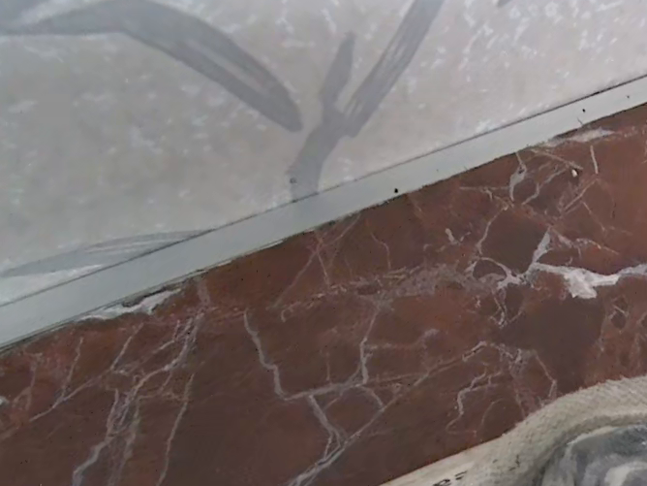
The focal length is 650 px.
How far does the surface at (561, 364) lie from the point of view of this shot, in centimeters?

About 38.4 cm.

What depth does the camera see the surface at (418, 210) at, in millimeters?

About 438 mm.

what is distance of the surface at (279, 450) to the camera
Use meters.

About 0.377 m.

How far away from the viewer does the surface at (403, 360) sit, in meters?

About 0.394 m.

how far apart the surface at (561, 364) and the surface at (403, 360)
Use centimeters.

About 9.8 cm.

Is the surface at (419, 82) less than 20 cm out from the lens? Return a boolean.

False

